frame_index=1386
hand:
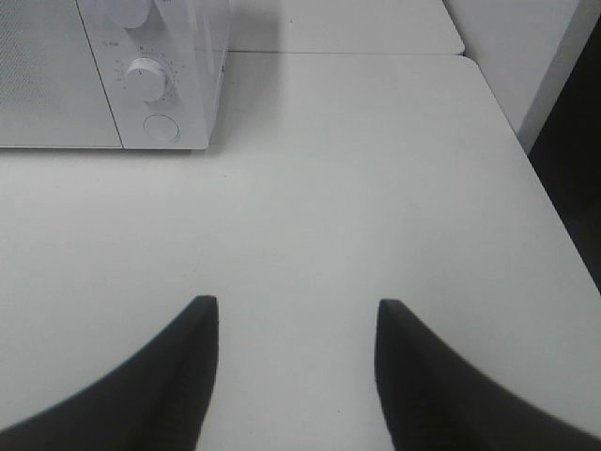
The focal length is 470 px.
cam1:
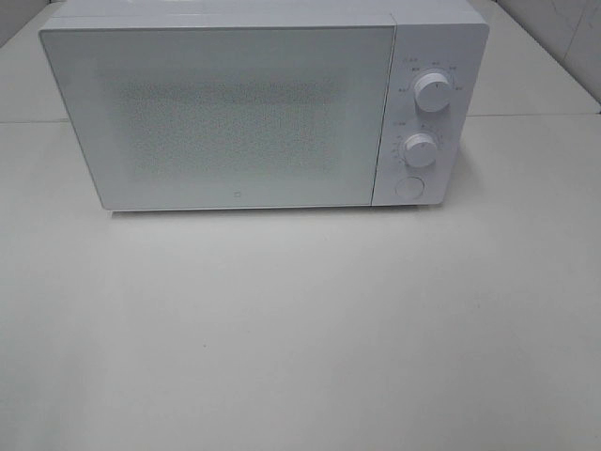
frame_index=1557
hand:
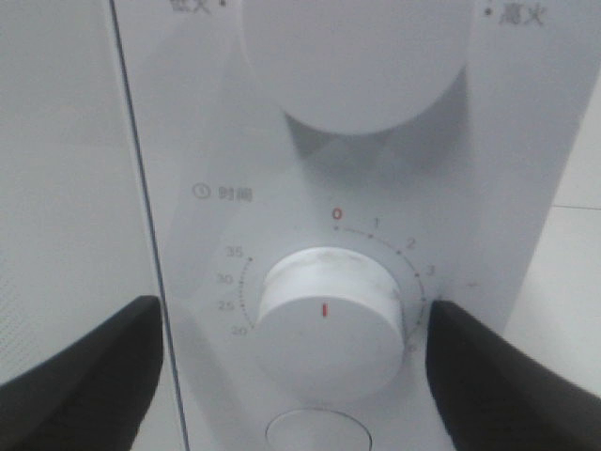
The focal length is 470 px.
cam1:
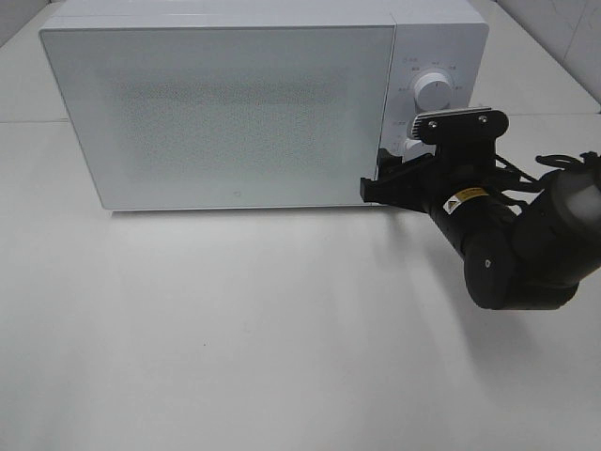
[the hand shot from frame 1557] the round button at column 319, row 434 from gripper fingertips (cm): 5.3
